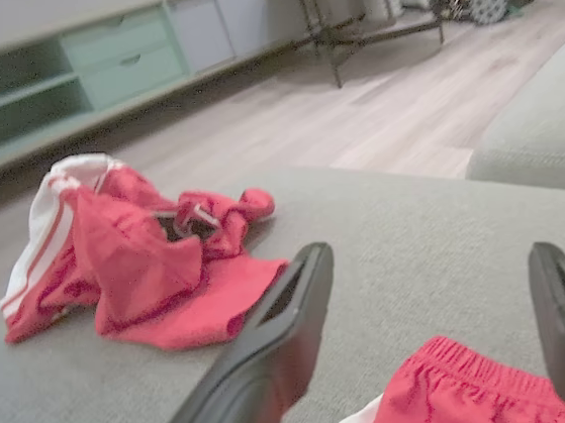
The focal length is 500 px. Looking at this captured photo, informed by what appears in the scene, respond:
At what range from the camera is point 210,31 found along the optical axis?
7.902 feet

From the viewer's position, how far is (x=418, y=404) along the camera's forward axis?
21.5cm

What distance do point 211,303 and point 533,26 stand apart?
2517 millimetres

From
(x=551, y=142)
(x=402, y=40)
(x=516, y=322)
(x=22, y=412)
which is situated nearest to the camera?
(x=516, y=322)

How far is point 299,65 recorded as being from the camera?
282.7 cm

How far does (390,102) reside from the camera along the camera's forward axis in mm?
1871

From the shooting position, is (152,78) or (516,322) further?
(152,78)

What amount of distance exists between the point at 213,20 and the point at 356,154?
123.0cm

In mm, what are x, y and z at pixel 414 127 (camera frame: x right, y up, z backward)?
(422, 275, -1586)

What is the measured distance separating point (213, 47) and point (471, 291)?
2313 mm

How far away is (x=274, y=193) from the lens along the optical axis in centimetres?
55.6

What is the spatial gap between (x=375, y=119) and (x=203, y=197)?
4.560 feet

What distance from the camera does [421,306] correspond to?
306 millimetres

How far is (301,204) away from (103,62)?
73.72 inches

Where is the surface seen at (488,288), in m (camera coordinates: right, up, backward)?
(0.128, -0.049, -0.297)

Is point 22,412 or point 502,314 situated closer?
point 502,314

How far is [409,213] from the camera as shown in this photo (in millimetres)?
422

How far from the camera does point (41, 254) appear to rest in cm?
44.8

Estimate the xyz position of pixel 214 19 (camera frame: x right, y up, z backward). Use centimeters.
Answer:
(-28.8, 86.1, -241.3)

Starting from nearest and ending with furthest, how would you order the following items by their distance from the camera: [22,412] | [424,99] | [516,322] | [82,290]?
[516,322], [22,412], [82,290], [424,99]

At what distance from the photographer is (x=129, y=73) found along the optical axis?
87.76 inches

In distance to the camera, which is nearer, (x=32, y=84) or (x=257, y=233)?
(x=257, y=233)

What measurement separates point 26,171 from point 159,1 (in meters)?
0.92
